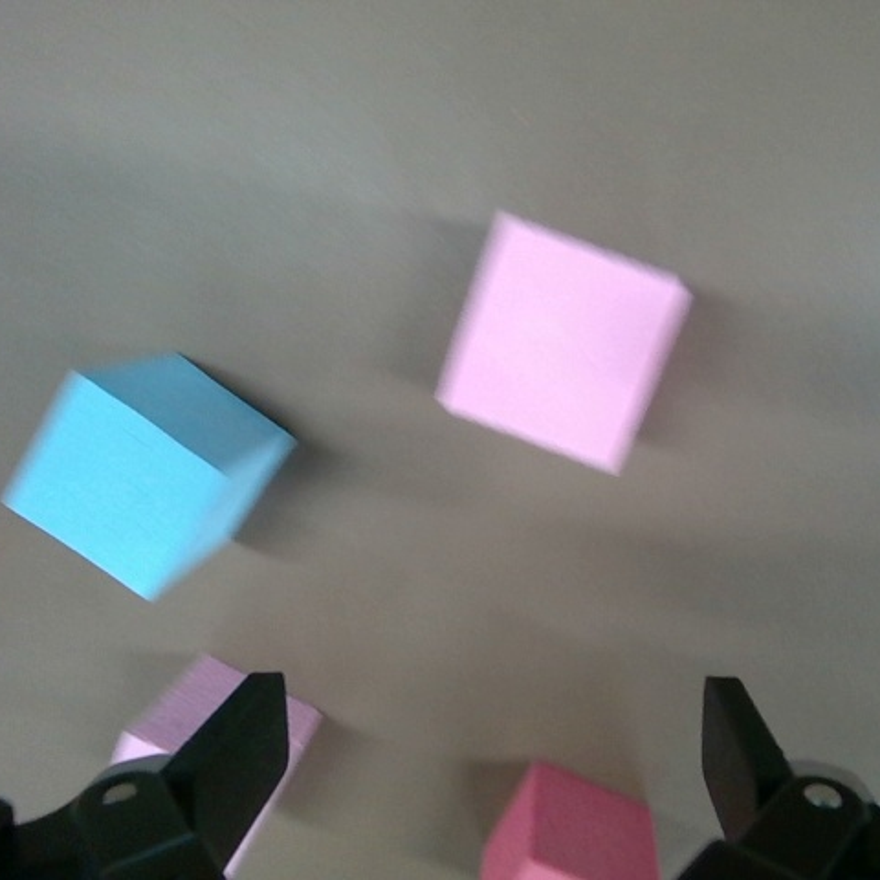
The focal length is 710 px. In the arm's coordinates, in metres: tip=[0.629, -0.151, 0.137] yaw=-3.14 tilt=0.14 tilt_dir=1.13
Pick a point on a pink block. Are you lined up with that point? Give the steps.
Pink block: at (567, 329)
Going straight down, the gripper lands at: (534, 523)
Offset right in the picture ≈ 0.016 m
Offset up in the picture ≈ 0.085 m
Picture right, in the arm's axes = (cos(yaw), sin(yaw)) = (cos(-3.14), sin(-3.14)) = (-1.000, -0.002)
Picture up, in the arm's axes = (-sin(yaw), cos(yaw)) = (0.002, -1.000)
Move = offset right × picture right + offset up × picture up = 0.016 × (-1.000, -0.002) + 0.085 × (0.002, -1.000) = (-0.016, -0.085) m
Target = tip + move = (0.629, -0.151) + (-0.016, -0.085) = (0.613, -0.236) m
Length of the move = √((-0.016)² + (-0.085)²) = 0.086 m
Lined up (within 0.02 m)? 0.086 ≥ 0.02, so no
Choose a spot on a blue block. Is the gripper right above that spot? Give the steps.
Blue block: at (149, 462)
Going straight down, the gripper lands at: (534, 523)
Offset right in the picture ≈ -0.127 m
Offset up in the picture ≈ 0.041 m
Picture right, in the arm's axes = (cos(yaw), sin(yaw)) = (cos(-3.14), sin(-3.14)) = (-1.000, -0.002)
Picture up, in the arm's axes = (-sin(yaw), cos(yaw)) = (0.002, -1.000)
Move = offset right × picture right + offset up × picture up = -0.127 × (-1.000, -0.002) + 0.041 × (0.002, -1.000) = (0.127, -0.041) m
Target = tip + move = (0.629, -0.151) + (0.127, -0.041) = (0.756, -0.192) m
Length of the move = √(0.127² + (-0.041)²) = 0.133 m
Lined up (within 0.02 m)? 0.133 ≥ 0.02, so no
